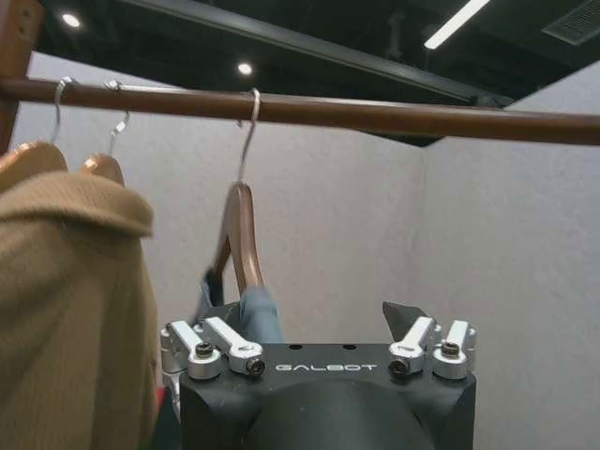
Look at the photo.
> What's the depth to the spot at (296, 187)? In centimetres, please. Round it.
about 157 cm
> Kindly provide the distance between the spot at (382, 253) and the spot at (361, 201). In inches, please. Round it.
about 10 in
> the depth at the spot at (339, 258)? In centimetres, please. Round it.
about 160 cm
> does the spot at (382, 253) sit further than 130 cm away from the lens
yes
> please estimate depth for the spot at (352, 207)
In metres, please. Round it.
about 1.63 m
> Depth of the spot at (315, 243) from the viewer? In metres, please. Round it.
about 1.58 m
